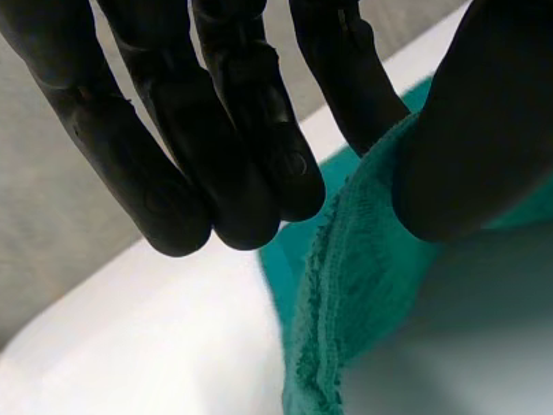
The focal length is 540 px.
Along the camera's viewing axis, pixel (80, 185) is 502 mm out.
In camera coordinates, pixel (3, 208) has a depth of 494 mm.
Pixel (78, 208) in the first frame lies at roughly 510 mm from the camera.
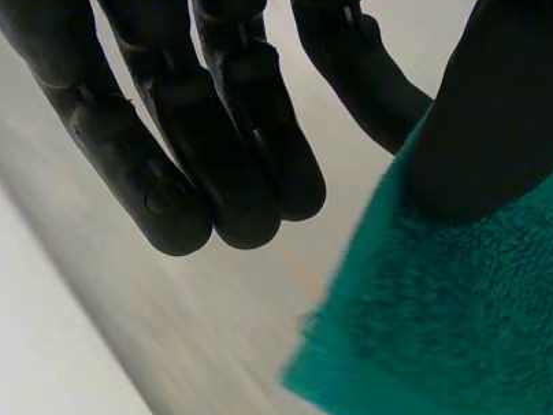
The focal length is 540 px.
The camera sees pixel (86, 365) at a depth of 530 mm.
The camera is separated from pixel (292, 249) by 511 mm.
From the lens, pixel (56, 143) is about 602 mm away.
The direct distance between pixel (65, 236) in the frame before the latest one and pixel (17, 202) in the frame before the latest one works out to 50 mm.
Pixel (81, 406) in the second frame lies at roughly 519 mm from the camera.
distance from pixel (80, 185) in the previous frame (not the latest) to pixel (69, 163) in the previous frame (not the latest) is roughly 22 mm
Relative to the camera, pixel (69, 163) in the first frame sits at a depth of 493 mm.
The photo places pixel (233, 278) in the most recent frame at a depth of 521 mm.
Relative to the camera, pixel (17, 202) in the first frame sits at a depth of 495 mm.
